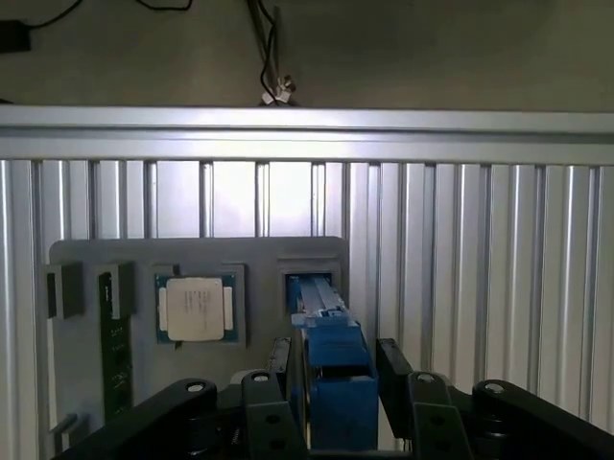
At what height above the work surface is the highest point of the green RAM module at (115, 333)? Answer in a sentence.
Its top is 3.4 cm up.
